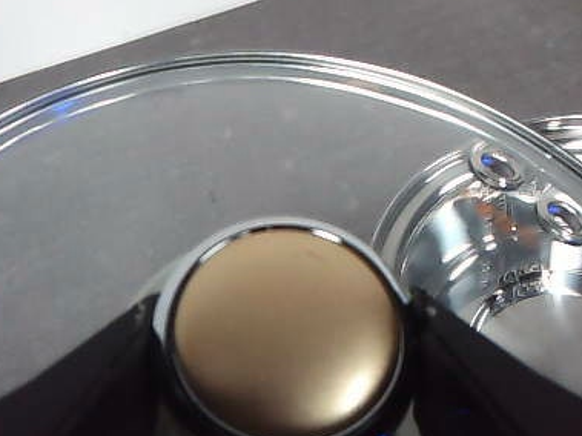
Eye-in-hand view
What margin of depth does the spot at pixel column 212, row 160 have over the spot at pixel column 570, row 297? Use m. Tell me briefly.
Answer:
Roughly 0.230 m farther from the camera.
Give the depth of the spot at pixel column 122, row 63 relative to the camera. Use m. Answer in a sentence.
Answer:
That's 0.809 m.
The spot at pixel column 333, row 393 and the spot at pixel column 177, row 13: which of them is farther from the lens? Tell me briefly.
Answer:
the spot at pixel column 177, row 13
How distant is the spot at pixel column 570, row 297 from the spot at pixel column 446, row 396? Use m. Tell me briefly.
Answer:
About 0.292 m.
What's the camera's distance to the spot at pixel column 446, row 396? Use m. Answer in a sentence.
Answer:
It's 0.104 m away.
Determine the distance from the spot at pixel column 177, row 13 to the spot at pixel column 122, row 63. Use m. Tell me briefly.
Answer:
0.088 m or so.
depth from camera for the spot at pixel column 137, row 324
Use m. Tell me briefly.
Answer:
0.114 m.
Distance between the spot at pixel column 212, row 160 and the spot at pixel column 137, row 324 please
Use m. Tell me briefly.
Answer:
About 0.491 m apart.
